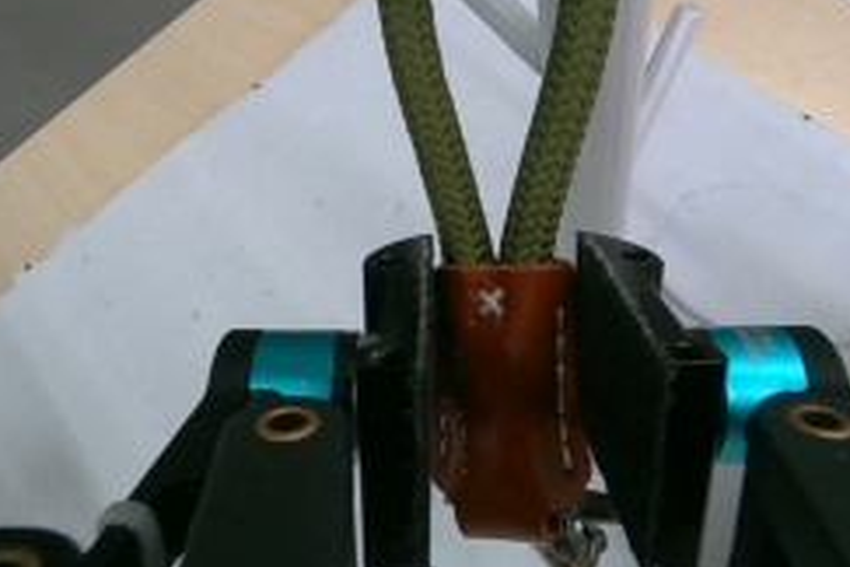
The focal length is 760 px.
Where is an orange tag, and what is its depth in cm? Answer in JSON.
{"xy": [512, 463], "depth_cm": 9.7}
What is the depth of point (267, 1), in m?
0.400
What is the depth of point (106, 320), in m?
0.309
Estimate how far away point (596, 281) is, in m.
0.095
